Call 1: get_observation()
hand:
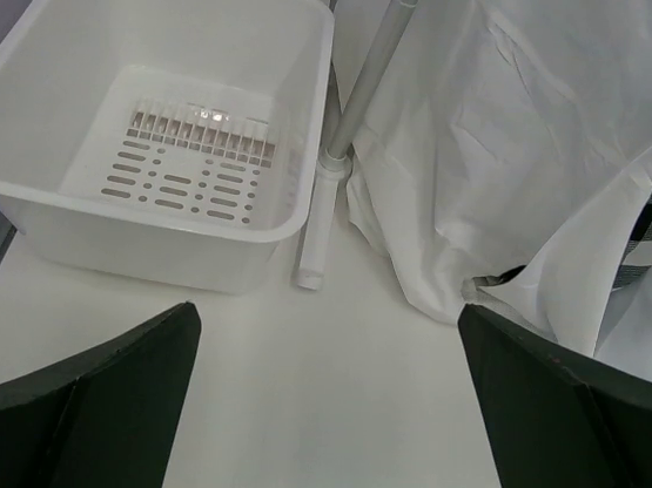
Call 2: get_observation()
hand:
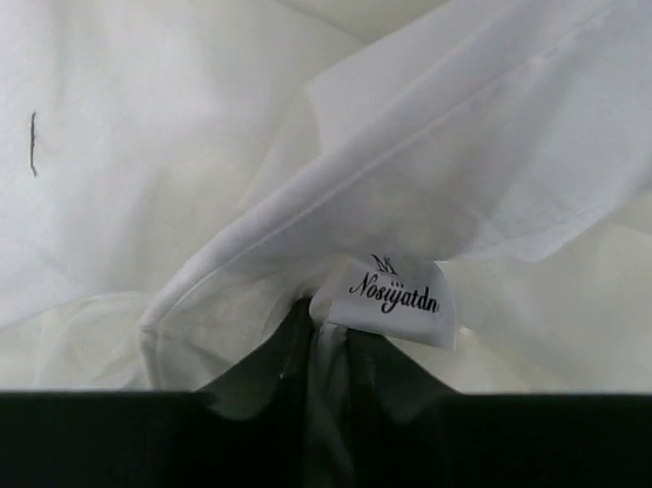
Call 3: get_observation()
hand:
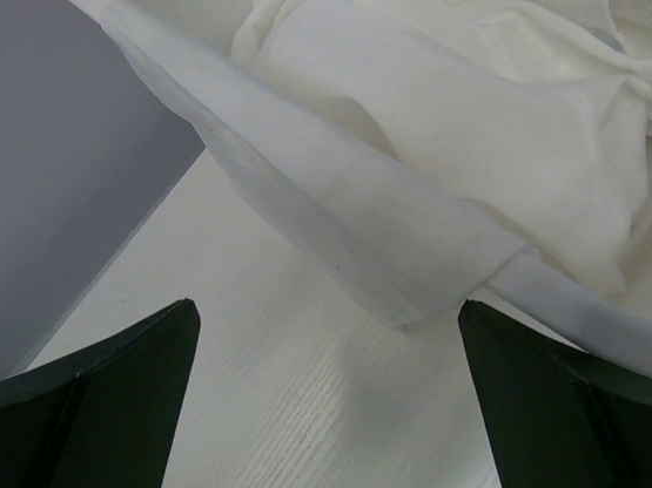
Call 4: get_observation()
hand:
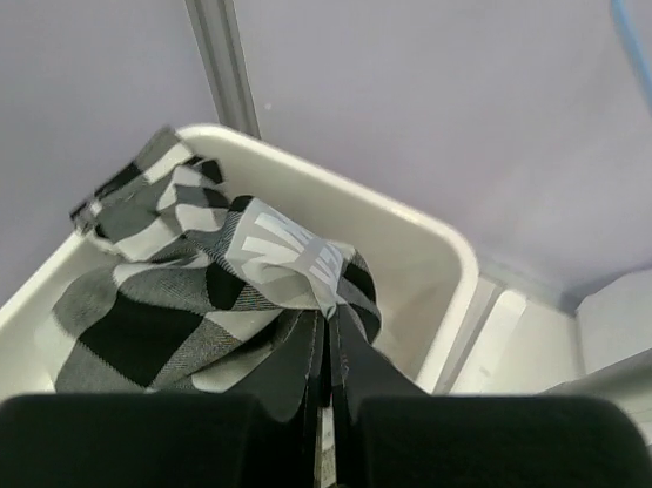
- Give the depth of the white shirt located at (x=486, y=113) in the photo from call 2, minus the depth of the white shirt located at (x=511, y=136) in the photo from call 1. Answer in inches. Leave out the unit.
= -11.3
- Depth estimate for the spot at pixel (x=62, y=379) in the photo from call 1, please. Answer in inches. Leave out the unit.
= 3.4
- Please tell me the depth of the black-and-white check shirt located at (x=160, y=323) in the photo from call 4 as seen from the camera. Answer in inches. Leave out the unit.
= 8.0
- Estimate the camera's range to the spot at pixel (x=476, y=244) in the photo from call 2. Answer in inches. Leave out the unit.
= 5.5
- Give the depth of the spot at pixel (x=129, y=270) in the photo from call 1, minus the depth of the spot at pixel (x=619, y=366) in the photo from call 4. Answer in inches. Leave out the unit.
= 11.9
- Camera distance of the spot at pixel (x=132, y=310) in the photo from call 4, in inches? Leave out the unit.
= 8.2
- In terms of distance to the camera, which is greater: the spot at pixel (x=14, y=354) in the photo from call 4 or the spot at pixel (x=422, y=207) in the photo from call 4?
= spot at pixel (x=422, y=207) in the photo from call 4
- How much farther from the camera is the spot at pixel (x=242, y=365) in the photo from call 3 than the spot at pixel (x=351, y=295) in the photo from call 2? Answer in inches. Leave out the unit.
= 6.4
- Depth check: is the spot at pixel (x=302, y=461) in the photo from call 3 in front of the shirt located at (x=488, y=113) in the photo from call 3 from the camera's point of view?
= nope
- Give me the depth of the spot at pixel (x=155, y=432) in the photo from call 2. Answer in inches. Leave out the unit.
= 1.3
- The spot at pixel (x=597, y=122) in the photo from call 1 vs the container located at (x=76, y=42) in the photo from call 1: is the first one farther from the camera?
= nope
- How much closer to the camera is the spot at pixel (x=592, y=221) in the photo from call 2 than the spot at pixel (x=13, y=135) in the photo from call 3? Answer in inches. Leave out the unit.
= 5.4
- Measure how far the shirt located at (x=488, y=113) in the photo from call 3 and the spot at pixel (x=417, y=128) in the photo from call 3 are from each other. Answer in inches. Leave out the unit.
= 0.9
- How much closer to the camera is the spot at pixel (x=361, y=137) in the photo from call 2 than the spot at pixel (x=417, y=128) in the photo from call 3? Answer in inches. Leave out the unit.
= 1.5
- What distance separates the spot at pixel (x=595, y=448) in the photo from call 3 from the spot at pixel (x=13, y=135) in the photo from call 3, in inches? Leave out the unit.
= 12.6
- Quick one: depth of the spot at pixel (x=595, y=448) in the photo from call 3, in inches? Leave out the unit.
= 2.9
